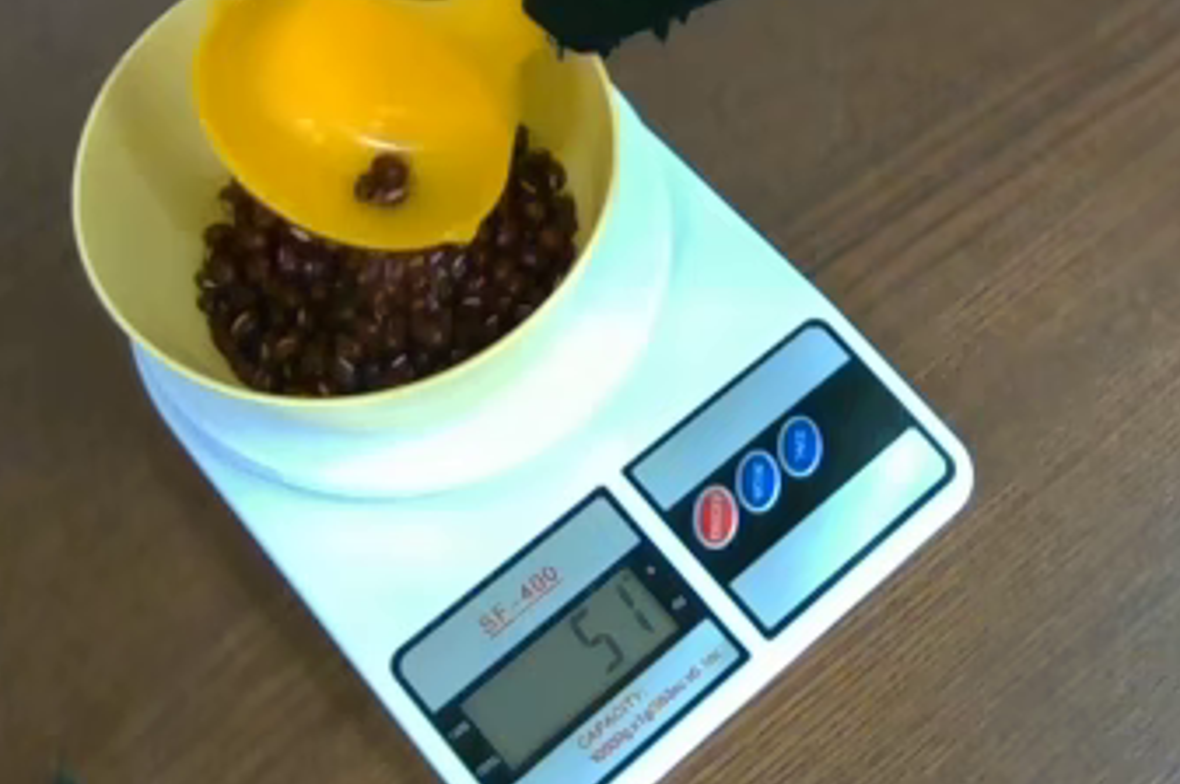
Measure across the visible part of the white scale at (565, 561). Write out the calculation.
Real size ≈ 15.0 cm
Edge pixels: (328, 625), (782, 262)
Apparent size = √((782 − 328)² + (625 − 262)²) = 581 px
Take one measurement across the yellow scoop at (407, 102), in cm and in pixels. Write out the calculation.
Real size ≈ 6.4 cm
Edge pixels: (204, 126), (521, 89)
Apparent size = √((521 − 204)² + (126 − 89)²) = 319 px
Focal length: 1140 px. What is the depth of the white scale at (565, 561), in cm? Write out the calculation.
Distance = focal length × real size ÷ apparent size = 1140 × 15.0 ÷ 581 = 29.4 cm
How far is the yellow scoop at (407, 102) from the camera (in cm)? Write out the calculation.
Distance = focal length × real size ÷ apparent size = 1140 × 6.4 ÷ 319 = 22.9 cm
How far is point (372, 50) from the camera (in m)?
0.227
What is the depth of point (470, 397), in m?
0.248
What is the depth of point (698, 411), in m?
0.292
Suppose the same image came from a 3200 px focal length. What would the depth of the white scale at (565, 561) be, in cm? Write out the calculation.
Distance = focal length × real size ÷ apparent size = 3200 × 15.0 ÷ 581 = 82.6 cm
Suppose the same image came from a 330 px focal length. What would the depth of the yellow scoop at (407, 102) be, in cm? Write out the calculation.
Distance = focal length × real size ÷ apparent size = 330 × 6.4 ÷ 319 = 6.6 cm
